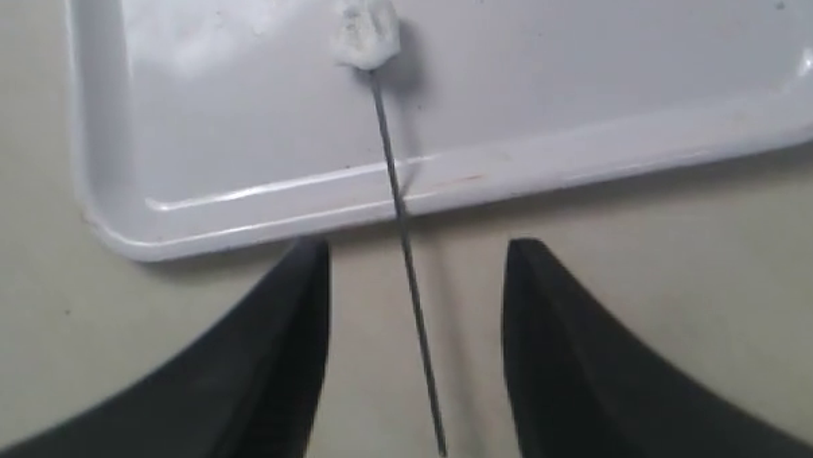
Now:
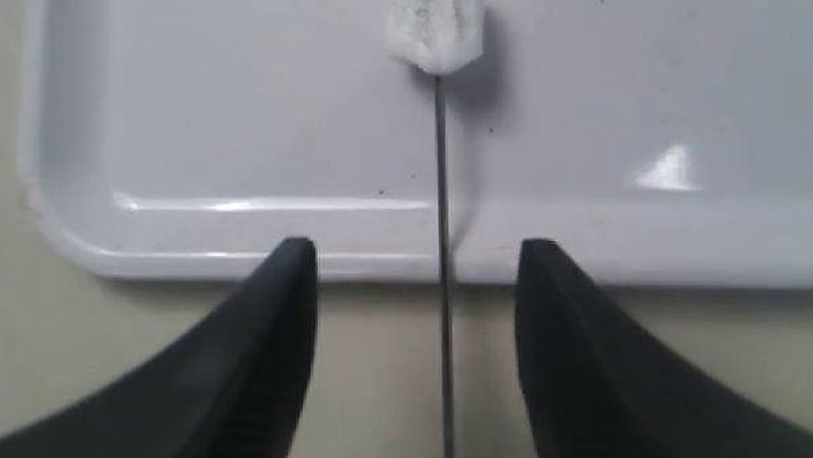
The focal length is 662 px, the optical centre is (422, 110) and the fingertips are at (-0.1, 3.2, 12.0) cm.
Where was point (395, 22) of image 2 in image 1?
[334, 38]
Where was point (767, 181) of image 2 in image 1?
[620, 103]
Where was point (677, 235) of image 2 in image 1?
[565, 151]
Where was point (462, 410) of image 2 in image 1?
[428, 314]
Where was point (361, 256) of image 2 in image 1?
[337, 211]
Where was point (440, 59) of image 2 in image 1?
[369, 57]
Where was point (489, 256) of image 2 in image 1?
[431, 192]
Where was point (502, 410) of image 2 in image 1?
[458, 308]
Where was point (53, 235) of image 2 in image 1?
[107, 239]
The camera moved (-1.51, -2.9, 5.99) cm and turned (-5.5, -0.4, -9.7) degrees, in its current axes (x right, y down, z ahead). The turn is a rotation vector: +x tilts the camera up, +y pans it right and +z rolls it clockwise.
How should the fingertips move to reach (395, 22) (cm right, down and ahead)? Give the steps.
Match in image 1: (334, 38)
Lens distortion: small
Corrected for the turn = (334, 38) rotated by (5.5, 0.4, 9.7) degrees = (356, -41)
Disparity in y = -41 - 22 = -63 px
Pixels from centre = -41 - 110 = -151 px
Depth = (focal length * move down - pixels from centre * move ahead) / disparity = (662 * (-2.9) - (-151) * 5.99) / (-63) = (-1919.8 - (-904.49)) / (-63) = -1015.31 / (-63) = 16.1 cm
Right of the camera = (x - centre x) * depth / focal length = (395 - 422) * 16.1 / 662 = -0.7 cm
Down from the camera = (y - centre y) * depth / focal length = (22 - 110) * 16.1 / 662 = -2.1 cm
From the fingertips = (right, down, depth) - fingertips = (-0.7, -2.1, 16.1) - (-0.1, 3.2, 12.0) = (-0.6, -5.3, 4.1) cm
Would closing now pinch that exact spot? no
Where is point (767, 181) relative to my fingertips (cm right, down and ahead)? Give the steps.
Match in image 1: (620, 103)
Lens distortion: small
Corrected for the turn = (620, 103) rotated by (5.5, 0.4, 9.7) degrees = (629, 74)
Disparity in x = 629 - 767 = -138 px
Pixels from centre = 629 - 422 = 207 px
Depth = (focal length * move right - pixels from centre * move ahead) / disparity = (662 * (-1.51) - 207 * 5.99) / (-138) = (-999.62 - 1239.93) / (-138) = -2239.55 / (-138) = 16.2 cm
Right of the camera = (x - centre x) * depth / focal length = (767 - 422) * 16.2 / 662 = 8.4 cm
Down from the camera = (y - centre y) * depth / focal length = (181 - 110) * 16.2 / 662 = 1.7 cm
From the fingertips = (right, down, depth) - fingertips = (8.4, 1.7, 16.2) - (-0.1, 3.2, 12.0) = (8.5, -1.5, 4.2) cm
Would closing now pinch that exact spot? no
